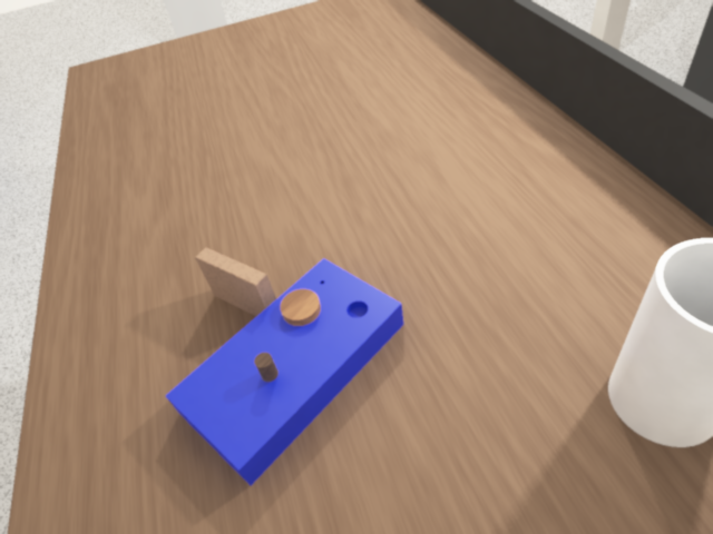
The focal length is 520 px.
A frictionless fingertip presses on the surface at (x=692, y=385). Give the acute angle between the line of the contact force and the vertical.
90°
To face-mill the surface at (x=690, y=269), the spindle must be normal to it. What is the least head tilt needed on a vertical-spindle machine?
90°
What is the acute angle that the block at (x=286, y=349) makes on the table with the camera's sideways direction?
48°
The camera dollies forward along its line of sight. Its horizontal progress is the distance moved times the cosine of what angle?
47°
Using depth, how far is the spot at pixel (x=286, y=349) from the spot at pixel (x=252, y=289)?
7.6 cm
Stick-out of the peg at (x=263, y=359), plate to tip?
2.5 cm
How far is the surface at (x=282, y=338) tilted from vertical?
90°
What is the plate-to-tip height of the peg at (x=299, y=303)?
1.0 cm
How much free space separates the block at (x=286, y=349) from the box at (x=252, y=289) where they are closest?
0.6 cm
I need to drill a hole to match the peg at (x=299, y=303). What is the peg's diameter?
4.0 cm
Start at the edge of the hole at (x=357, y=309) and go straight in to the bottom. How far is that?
1.0 cm
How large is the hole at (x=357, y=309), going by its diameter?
2.2 cm
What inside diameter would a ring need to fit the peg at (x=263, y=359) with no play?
1.6 cm
